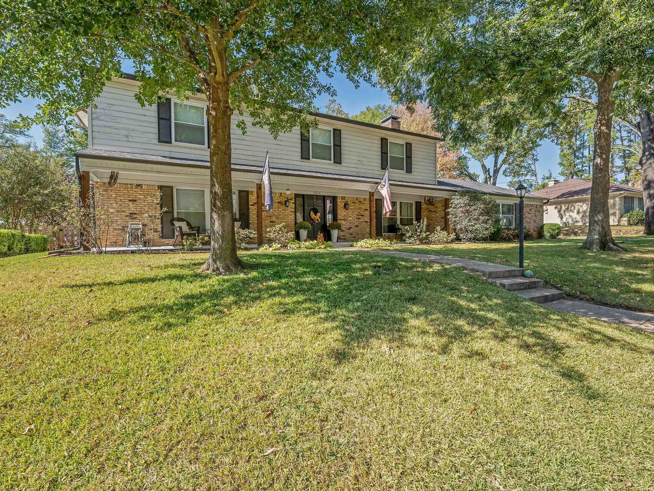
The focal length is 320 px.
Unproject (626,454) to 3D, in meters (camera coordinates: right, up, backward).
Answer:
(2.06, -1.43, -2.10)

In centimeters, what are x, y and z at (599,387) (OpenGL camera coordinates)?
(252, -131, -283)

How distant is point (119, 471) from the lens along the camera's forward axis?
6.64 ft

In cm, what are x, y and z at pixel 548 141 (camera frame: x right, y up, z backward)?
(1442, 673, -2020)

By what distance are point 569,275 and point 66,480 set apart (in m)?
8.42

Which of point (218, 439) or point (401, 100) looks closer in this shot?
point (218, 439)

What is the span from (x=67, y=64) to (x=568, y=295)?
414 inches

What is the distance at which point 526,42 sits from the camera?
24.1 feet

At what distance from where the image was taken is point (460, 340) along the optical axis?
366 centimetres

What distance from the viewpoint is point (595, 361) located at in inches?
129

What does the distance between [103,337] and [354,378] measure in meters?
2.79

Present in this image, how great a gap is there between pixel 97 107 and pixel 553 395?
1086 centimetres

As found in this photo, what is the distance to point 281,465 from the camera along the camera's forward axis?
2.06 m

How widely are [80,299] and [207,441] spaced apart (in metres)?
3.61

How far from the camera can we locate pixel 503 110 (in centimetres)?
1183

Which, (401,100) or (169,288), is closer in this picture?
(169,288)

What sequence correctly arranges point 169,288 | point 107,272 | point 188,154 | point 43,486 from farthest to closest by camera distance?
point 188,154 → point 107,272 → point 169,288 → point 43,486

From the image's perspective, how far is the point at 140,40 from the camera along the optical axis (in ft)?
19.1

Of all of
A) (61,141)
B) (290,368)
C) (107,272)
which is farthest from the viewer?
(61,141)

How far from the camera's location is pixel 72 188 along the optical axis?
18629 mm

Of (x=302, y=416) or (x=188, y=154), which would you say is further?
(x=188, y=154)

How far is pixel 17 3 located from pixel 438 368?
23.0 ft

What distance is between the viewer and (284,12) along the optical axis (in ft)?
19.1
